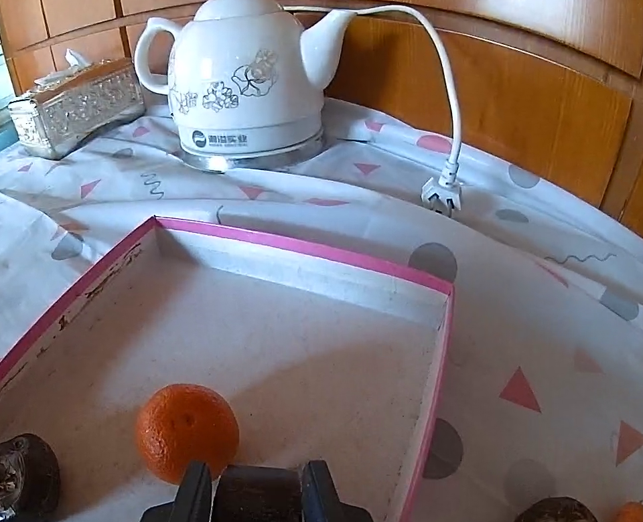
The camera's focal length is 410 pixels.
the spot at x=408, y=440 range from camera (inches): 6.4
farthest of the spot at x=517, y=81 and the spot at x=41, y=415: spot at x=517, y=81
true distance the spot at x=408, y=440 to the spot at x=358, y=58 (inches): 15.6
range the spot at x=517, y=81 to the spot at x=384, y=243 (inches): 9.1
